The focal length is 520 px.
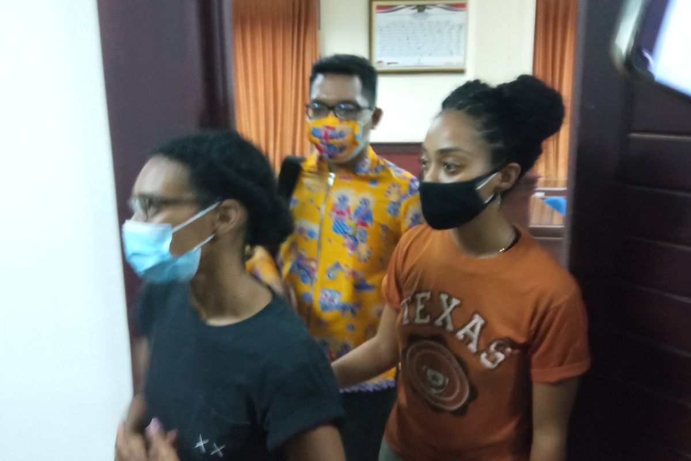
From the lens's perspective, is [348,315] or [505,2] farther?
[505,2]

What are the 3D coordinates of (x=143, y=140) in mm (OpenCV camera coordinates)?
(-410, -183, 1054)

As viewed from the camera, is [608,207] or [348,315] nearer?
[608,207]

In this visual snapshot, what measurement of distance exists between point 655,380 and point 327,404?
0.59 m

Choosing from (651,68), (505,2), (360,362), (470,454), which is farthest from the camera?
(505,2)

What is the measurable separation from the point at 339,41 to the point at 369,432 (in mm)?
3217

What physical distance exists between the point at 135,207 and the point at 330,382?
399mm

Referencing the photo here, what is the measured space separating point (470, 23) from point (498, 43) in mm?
239

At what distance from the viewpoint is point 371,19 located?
3680mm

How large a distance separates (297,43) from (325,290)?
3101 mm

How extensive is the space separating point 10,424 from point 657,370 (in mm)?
1453

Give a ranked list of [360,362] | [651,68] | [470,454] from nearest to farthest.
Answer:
[651,68], [470,454], [360,362]

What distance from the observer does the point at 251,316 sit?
2.50 feet

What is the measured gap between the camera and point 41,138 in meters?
1.13

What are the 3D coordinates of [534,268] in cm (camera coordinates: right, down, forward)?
(30, 6, 82)

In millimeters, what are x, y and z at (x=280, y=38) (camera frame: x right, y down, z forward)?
(-480, -1424, 3855)

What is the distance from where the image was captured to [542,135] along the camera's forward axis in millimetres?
911

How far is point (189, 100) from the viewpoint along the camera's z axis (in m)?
0.99

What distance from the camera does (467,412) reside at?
2.89ft

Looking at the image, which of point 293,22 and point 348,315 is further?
point 293,22

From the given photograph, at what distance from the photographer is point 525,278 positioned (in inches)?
32.2

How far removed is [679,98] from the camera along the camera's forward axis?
36 cm

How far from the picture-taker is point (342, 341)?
1149mm
